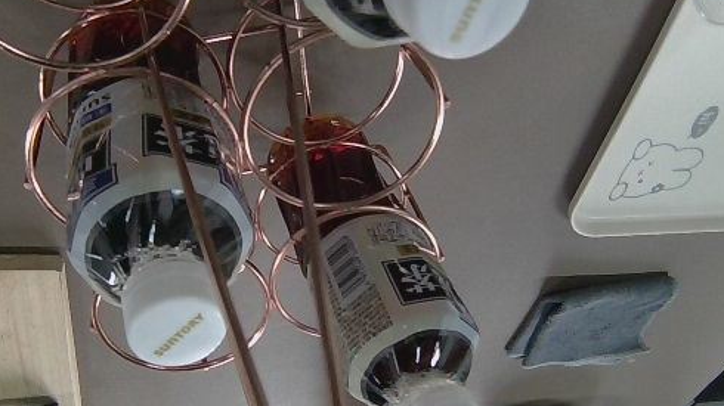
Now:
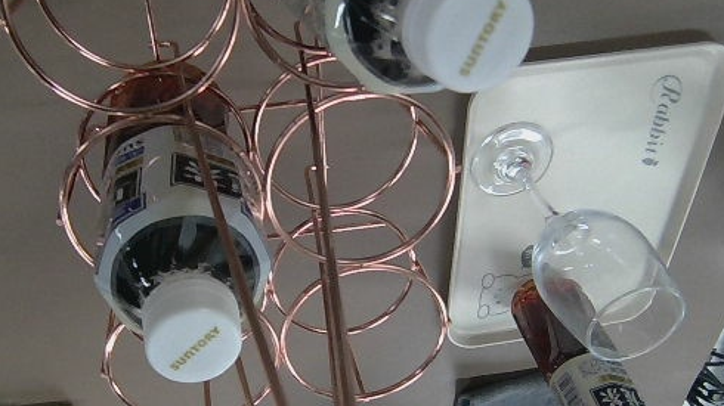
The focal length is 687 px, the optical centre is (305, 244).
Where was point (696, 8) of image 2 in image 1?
out of view
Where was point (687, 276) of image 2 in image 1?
out of view
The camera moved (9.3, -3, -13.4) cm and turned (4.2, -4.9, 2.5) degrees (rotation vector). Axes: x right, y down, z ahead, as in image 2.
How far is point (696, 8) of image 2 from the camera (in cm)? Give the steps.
Same point in image 1: out of view, so can't triangulate
Depth ≈ 49.0 cm
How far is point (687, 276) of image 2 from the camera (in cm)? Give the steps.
Same point in image 1: out of view, so can't triangulate
Depth ≈ 69.4 cm
